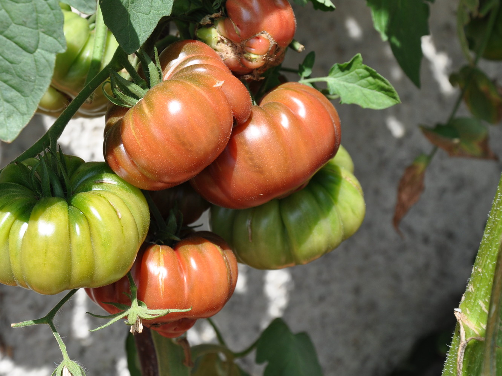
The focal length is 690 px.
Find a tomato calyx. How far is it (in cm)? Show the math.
Pixel: (133, 311)
Edges: (86, 313), (190, 309)
Size in the image = sqrt((190 - 86)^2 + (313 - 309)^2) = 104 px
Actual size ≈ 5.0 cm
Distance from the camera = focal length * actual size / size in the image = 690 * 5.0 / 104 = 33.2 cm
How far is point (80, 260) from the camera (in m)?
0.306
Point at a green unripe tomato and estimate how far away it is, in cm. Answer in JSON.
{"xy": [59, 227], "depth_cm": 30.2}
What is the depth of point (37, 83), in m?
0.278
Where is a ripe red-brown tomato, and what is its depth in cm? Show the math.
Pixel: (178, 282)
Edges: (100, 305), (236, 264)
Size in the image = sqrt((236 - 100)^2 + (305 - 264)^2) = 142 px
Actual size ≈ 7.2 cm
Distance from the camera = focal length * actual size / size in the image = 690 * 7.2 / 142 = 35.0 cm
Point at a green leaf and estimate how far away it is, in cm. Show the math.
Pixel: (359, 85)
Edges: (307, 79), (400, 101)
Size in the image = sqrt((400 - 307)^2 + (101 - 79)^2) = 96 px
Actual size ≈ 5.4 cm
Distance from the camera = focal length * actual size / size in the image = 690 * 5.4 / 96 = 38.8 cm
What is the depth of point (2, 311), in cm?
53.5
